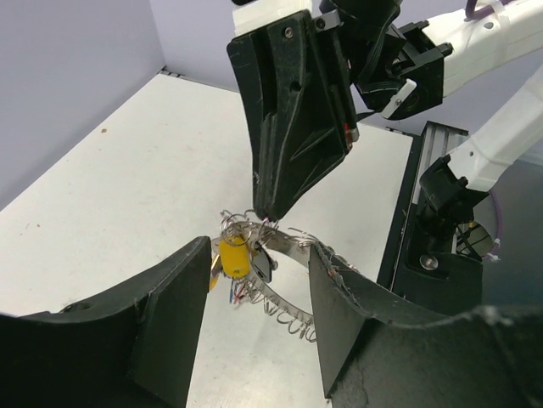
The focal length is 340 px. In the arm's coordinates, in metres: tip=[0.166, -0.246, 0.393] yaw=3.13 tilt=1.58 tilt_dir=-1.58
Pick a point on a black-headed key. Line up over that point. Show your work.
Black-headed key: pixel (261, 266)
Where the gripper would land: (269, 402)
Error right in the picture ≈ -0.001 m
Error up in the picture ≈ 0.029 m
Picture right, in the arm's axes = (cos(yaw), sin(yaw)) = (cos(3.13), sin(3.13)) = (-1.000, 0.012)
Picture up, in the arm's axes = (-sin(yaw), cos(yaw)) = (-0.012, -1.000)
Move = error right × picture right + error up × picture up = -0.001 × (-1.000, 0.012) + 0.029 × (-0.012, -1.000) = (0.001, -0.029) m
New position = tip + move = (0.166, -0.246) + (0.001, -0.029) = (0.167, -0.275) m
Length of the move = √(0.001² + (-0.029)²) = 0.029 m
Already lined up (within 0.02 m)? 0.029 ≥ 0.02, so no
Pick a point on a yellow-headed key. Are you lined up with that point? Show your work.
Yellow-headed key: pixel (232, 257)
Where the gripper would land: (269, 402)
Error right in the picture ≈ -0.019 m
Error up in the picture ≈ 0.027 m
Picture right, in the arm's axes = (cos(yaw), sin(yaw)) = (cos(3.13), sin(3.13)) = (-1.000, 0.012)
Picture up, in the arm's axes = (-sin(yaw), cos(yaw)) = (-0.012, -1.000)
Move = error right × picture right + error up × picture up = -0.019 × (-1.000, 0.012) + 0.027 × (-0.012, -1.000) = (0.019, -0.027) m
New position = tip + move = (0.166, -0.246) + (0.019, -0.027) = (0.185, -0.273) m
Length of the move = √(0.019² + (-0.027)²) = 0.033 m
Lined up (within 0.02 m)? 0.033 ≥ 0.02, so no
